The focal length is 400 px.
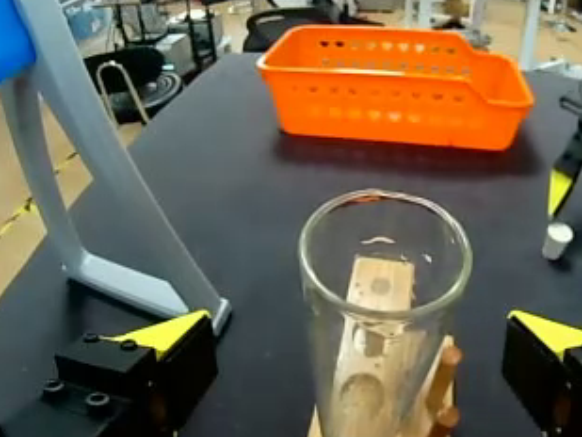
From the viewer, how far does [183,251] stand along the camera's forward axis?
24.9 centimetres

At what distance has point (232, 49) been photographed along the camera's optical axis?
280.6 centimetres

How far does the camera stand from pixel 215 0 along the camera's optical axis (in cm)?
417.1

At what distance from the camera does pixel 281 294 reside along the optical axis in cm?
29.6

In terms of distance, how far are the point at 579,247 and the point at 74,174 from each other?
7.067 ft

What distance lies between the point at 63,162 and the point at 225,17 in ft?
8.027

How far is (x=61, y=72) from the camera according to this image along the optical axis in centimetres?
16.3

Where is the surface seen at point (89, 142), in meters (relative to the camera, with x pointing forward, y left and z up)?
(0.185, 0.105, 0.035)

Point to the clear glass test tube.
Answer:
[385,306]

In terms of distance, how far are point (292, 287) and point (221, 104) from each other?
0.327 metres

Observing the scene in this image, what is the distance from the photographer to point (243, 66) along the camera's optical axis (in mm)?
626

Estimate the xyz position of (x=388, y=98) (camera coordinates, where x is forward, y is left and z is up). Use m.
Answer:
(0.376, -0.096, 0.118)

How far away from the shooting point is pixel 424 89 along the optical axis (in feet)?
1.163

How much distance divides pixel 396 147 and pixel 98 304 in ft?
1.091

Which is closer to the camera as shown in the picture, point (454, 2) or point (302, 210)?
point (302, 210)

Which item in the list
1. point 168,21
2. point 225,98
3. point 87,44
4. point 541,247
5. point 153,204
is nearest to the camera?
point 153,204

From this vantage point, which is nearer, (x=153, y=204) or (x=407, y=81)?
(x=153, y=204)

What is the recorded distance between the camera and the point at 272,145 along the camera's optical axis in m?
0.443
